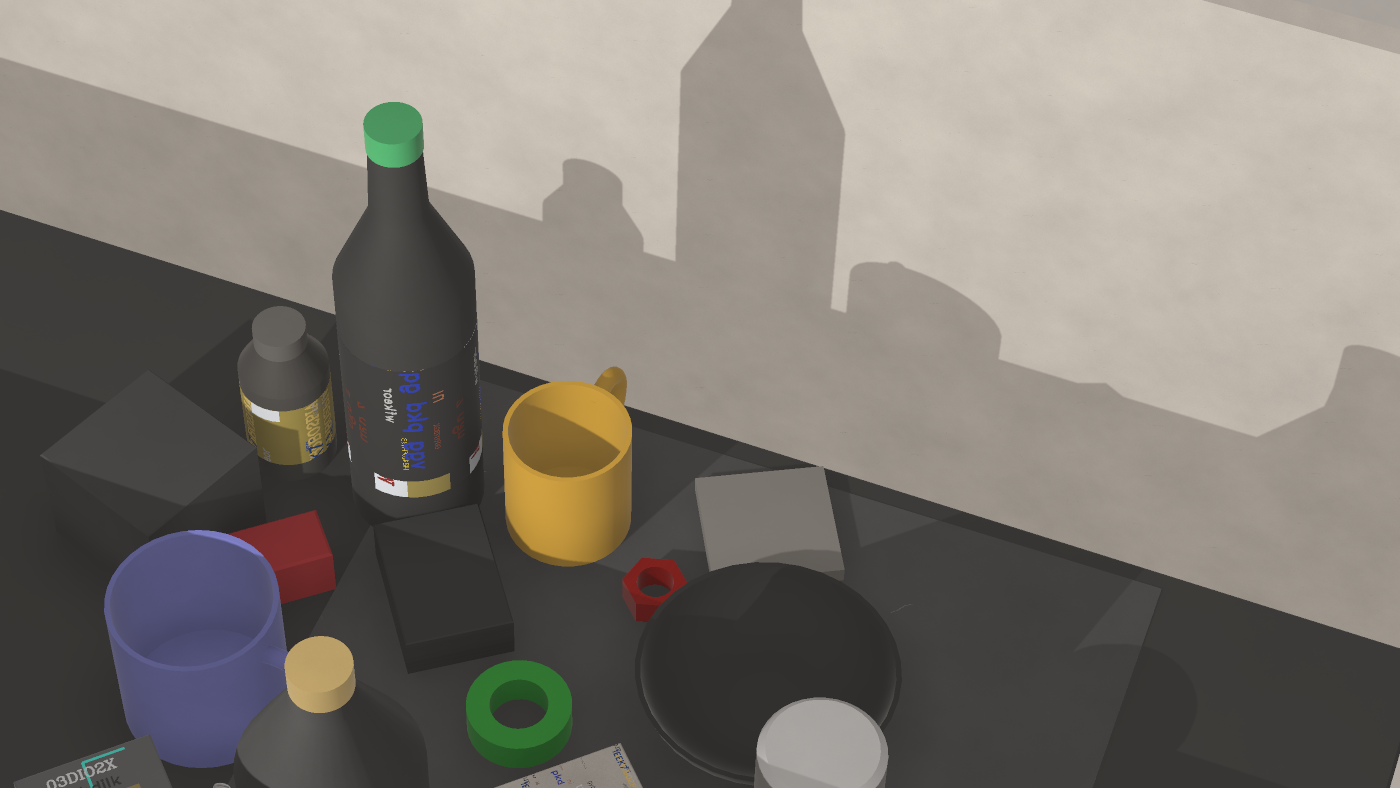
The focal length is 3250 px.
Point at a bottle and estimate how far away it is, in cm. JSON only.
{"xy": [407, 338], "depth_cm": 171.3}
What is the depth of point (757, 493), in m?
1.86
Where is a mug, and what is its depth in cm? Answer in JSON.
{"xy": [569, 447], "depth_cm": 186.8}
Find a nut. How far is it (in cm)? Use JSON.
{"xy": [648, 577], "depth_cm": 182.8}
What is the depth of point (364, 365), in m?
1.74
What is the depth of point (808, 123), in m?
2.06
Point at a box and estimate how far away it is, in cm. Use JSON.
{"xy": [150, 474], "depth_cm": 178.6}
